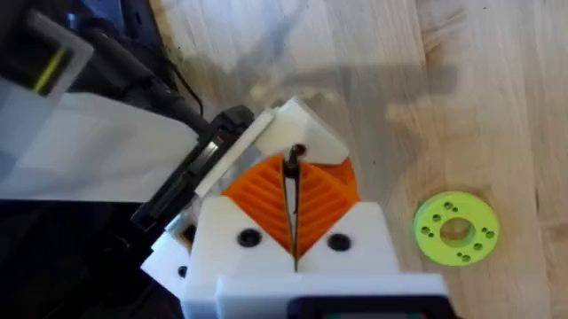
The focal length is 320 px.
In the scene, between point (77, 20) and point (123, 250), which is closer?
point (77, 20)

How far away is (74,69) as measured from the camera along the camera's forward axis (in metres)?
0.12

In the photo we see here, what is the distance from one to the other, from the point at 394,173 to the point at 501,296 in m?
0.20

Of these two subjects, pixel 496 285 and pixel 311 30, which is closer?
pixel 311 30

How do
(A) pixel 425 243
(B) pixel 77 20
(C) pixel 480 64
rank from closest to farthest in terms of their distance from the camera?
(B) pixel 77 20, (C) pixel 480 64, (A) pixel 425 243

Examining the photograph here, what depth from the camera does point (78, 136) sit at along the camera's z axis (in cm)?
14.5

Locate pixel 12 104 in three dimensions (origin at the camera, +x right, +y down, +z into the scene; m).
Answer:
(-0.101, -0.018, 0.119)

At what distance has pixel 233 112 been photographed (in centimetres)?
21.3

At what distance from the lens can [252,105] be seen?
391mm

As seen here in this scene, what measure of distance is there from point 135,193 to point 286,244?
104mm

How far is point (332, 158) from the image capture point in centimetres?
21.8

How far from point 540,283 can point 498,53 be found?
276 millimetres

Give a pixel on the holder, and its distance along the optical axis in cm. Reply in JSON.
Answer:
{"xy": [297, 136], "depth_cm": 20.5}

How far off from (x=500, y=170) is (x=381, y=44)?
0.19m

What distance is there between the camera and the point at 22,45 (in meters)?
0.10

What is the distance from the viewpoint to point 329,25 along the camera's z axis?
14.01 inches

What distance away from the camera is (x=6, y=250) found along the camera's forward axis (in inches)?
39.83

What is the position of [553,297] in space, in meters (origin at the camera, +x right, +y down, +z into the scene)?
(0.316, 0.171, 0.386)
